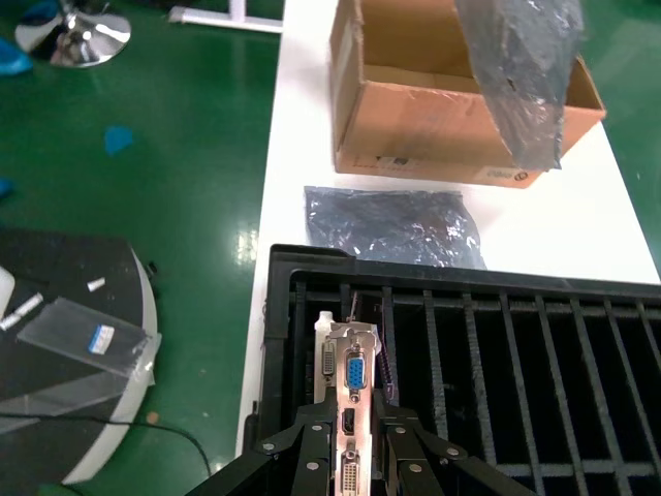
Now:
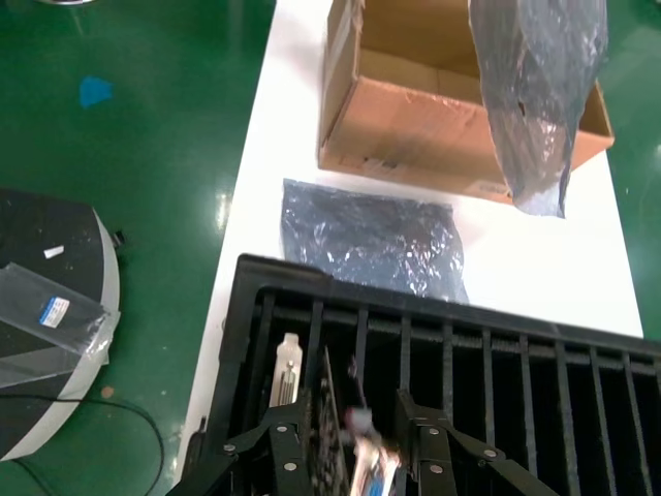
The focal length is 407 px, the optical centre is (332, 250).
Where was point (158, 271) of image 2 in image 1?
[190, 297]
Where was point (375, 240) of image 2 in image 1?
[395, 230]
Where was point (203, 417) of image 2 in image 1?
[255, 401]
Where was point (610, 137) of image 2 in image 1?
[602, 110]
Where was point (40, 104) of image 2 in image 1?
[71, 156]
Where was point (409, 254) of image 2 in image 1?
[428, 239]
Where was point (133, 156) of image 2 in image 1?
[158, 193]
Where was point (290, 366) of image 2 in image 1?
[329, 337]
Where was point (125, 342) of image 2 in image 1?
[165, 369]
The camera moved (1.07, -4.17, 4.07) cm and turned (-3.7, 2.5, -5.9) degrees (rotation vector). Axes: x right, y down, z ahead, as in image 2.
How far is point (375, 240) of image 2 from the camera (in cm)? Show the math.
Same point in image 1: (395, 230)
Lens distortion: small
Corrected for the turn = (395, 230) rotated by (3.7, -2.5, 5.9) degrees = (380, 209)
Disparity in y = 209 − 240 = -31 px
Pixels from centre = 209 − 250 = -41 px
Depth = (focal length × move down − pixels from centre × move ahead) ÷ disparity = (407 × (-4.17) − (-41) × 4.07) ÷ (-31) = (-1697.19 − (-166.87)) ÷ (-31) = -1530.32 ÷ (-31) = 49.4 cm
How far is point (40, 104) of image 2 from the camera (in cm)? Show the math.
Same point in image 1: (71, 156)
Lens distortion: small
Corrected for the turn = (71, 156) rotated by (3.7, -2.5, 5.9) degrees = (53, 96)
Disparity in x = 53 − 40 = 13 px
Pixels from centre = 53 − 332 = -279 px
Depth = (focal length × move right − pixels from centre × move ahead) ÷ disparity = (407 × 1.07 − (-279) × 4.07) ÷ 13 = (435.49 − (-1135.53)) ÷ 13 = 1571.02 ÷ 13 = 120.8 cm
